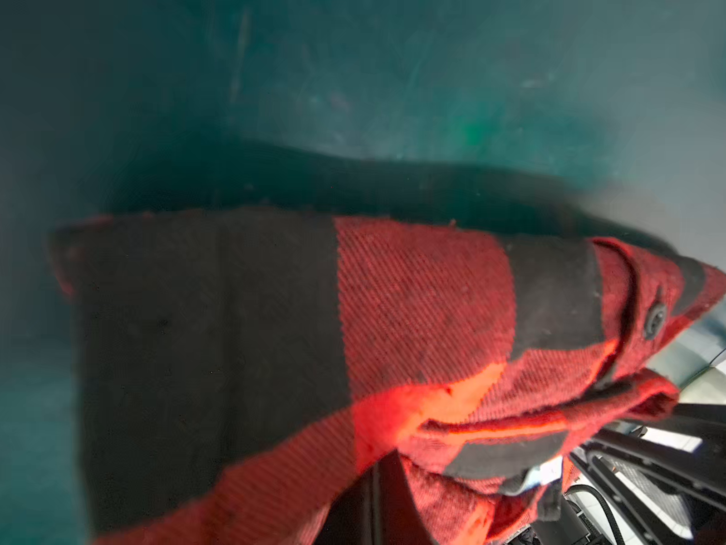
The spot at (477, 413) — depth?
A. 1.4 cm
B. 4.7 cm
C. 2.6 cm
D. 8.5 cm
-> D
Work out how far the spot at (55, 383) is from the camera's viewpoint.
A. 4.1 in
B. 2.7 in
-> B
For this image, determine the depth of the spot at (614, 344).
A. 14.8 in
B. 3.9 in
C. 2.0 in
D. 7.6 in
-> B
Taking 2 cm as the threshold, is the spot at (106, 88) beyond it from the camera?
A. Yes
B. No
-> A
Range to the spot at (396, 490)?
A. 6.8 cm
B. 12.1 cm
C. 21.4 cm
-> A
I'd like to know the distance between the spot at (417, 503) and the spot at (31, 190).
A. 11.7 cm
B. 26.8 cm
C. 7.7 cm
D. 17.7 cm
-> A
